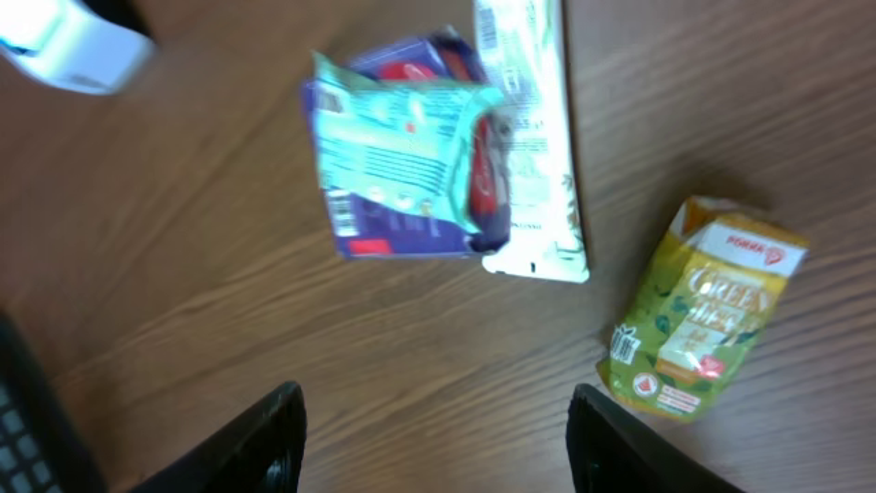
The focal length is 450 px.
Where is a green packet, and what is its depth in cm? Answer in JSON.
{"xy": [393, 128], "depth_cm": 24.2}
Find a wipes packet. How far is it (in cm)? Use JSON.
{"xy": [728, 258], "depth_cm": 23.6}
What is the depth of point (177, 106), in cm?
40.4
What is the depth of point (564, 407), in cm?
34.1
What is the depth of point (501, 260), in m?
0.32
